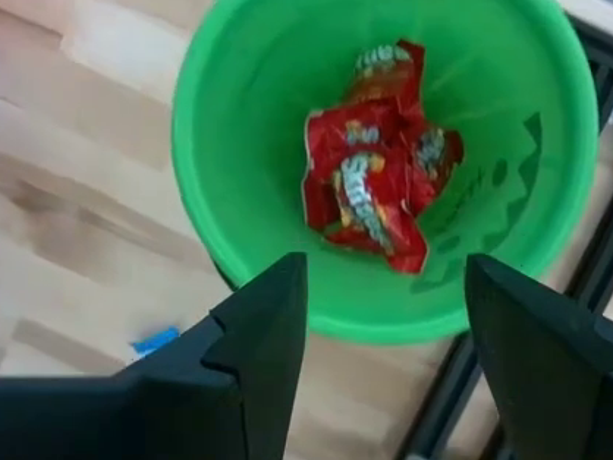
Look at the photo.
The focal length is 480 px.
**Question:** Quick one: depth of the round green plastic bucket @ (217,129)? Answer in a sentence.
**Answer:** The distance from the camera to the round green plastic bucket @ (217,129) is 208 millimeters.

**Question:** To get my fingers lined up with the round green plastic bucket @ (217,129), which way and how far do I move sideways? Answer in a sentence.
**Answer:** Centering the tool tip on the round green plastic bucket @ (217,129) calls for a sideways translation of 70 millimeters to the left.

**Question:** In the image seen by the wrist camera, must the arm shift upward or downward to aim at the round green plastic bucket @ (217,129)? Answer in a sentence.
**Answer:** In the camera picture, the vertical way to aim at the round green plastic bucket @ (217,129) is up.

